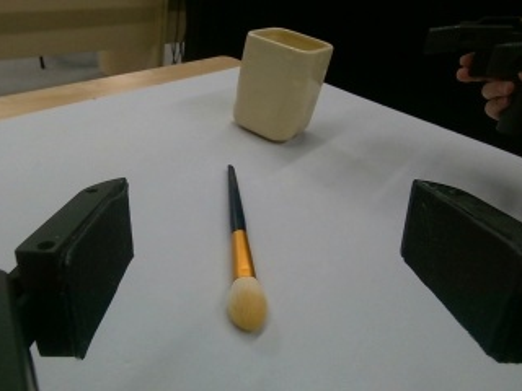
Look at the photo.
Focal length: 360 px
When painting this scene from back to front, would the gold ferrule be painted after the cup?

yes

Should the photographer's focus distance for the cup be set farther or nearer compared with that for the gold ferrule?

farther

